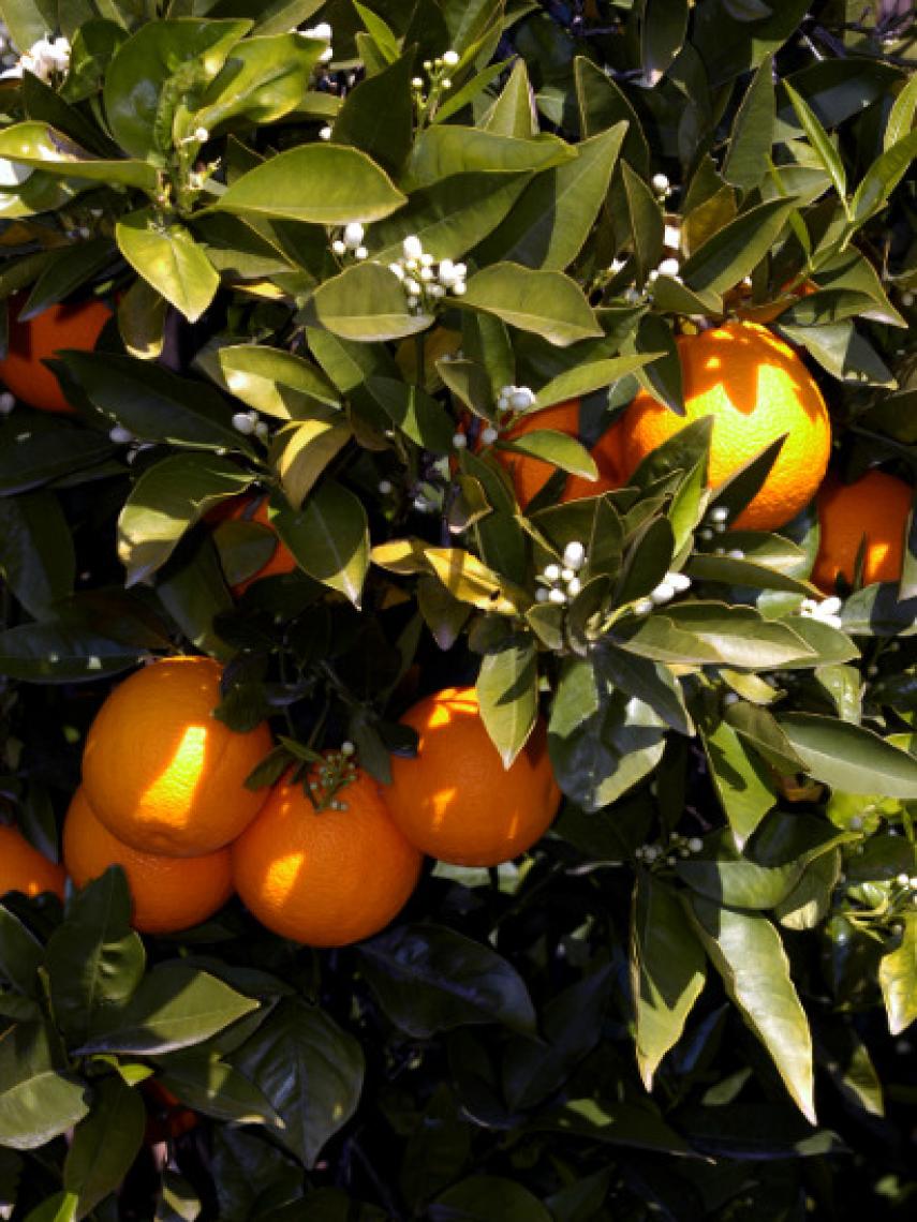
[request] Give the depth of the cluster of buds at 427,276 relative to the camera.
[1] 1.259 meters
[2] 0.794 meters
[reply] [2] 0.794 meters
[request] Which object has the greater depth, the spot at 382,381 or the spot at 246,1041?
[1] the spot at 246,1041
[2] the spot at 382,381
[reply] [1] the spot at 246,1041
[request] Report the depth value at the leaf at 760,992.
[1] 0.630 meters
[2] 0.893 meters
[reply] [2] 0.893 meters
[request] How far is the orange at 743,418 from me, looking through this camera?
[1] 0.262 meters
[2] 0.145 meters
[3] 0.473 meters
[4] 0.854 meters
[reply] [4] 0.854 meters
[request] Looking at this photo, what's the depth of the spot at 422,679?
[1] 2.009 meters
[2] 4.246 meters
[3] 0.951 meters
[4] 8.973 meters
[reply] [3] 0.951 meters
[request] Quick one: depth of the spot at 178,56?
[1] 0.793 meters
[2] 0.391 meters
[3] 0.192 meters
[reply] [1] 0.793 meters
